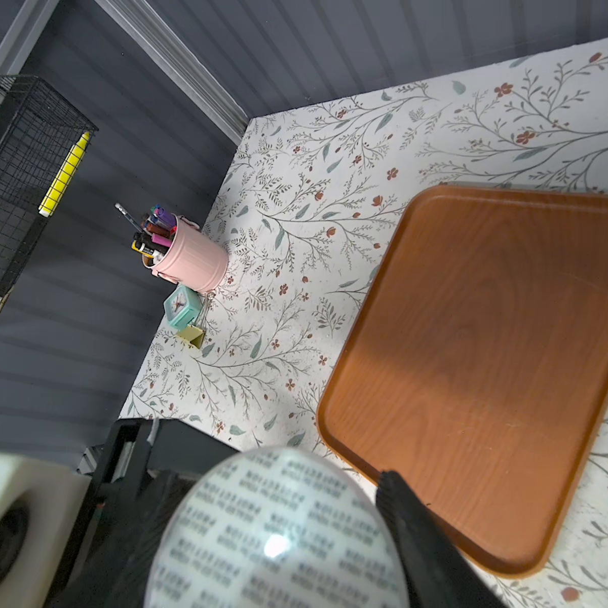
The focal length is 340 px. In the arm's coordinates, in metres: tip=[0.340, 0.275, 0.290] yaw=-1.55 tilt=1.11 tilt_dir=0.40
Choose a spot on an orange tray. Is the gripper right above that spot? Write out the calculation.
Orange tray: pixel (469, 389)
Where the gripper would land: (286, 492)
Gap right in the picture: about 0.016 m
Gap up in the picture: about 0.088 m
Picture right, in the arm's axes = (cos(yaw), sin(yaw)) = (cos(-1.55), sin(-1.55)) = (0.021, -1.000)
Picture up, in the arm's axes = (-sin(yaw), cos(yaw)) = (1.000, 0.021)
Move = gap right * picture right + gap up * picture up = 0.016 * (0.021, -1.000) + 0.088 * (1.000, 0.021) = (0.088, -0.014) m
Goal = tip + move = (0.340, 0.275) + (0.088, -0.014) = (0.428, 0.261) m
Distance to move = sqrt(0.088^2 + (-0.014)^2) = 0.089 m
Lined up (within 0.02 m)? 0.089 >= 0.02, so no
